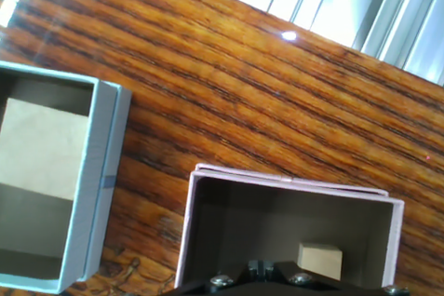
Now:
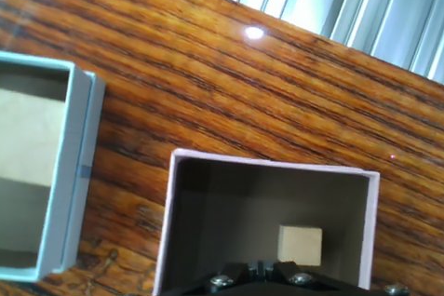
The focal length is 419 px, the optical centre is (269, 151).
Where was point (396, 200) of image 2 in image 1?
[424, 222]
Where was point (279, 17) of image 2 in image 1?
[309, 28]
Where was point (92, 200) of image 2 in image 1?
[116, 208]
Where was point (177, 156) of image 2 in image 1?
[195, 176]
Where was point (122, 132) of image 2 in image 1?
[146, 142]
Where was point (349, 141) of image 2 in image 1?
[376, 159]
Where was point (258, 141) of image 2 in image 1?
[281, 156]
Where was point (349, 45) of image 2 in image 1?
[381, 57]
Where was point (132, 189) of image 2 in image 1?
[155, 199]
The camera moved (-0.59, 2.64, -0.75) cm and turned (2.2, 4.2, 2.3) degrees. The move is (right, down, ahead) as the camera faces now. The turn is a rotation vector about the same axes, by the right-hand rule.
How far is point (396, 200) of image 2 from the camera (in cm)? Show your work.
Same point in image 1: (424, 222)
Lens distortion: small
Corrected for the turn = (424, 222) rotated by (-2.2, -4.2, -2.3) degrees = (394, 231)
Shift in y = 231 − 200 = 31 px
Pixels from centre = 231 − 151 = 80 px
Depth = (focal length × move down − pixels from centre × move ahead) ÷ shift = (419 × 2.64 − 80 × (-0.75)) ÷ 31 = (1106.16 − (-60)) ÷ 31 = 1166.16 ÷ 31 = 37.6 cm
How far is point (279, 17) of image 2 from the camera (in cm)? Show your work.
Same point in image 1: (309, 28)
Lens distortion: small
Corrected for the turn = (309, 28) rotated by (-2.2, -4.2, -2.3) degrees = (273, 45)
Shift in y = 45 − 17 = 28 px
Pixels from centre = 45 − 151 = -106 px
Depth = (focal length × move down − pixels from centre × move ahead) ÷ shift = (419 × 2.64 − (-106) × (-0.75)) ÷ 28 = (1106.16 − 79.5) ÷ 28 = 1026.66 ÷ 28 = 36.7 cm
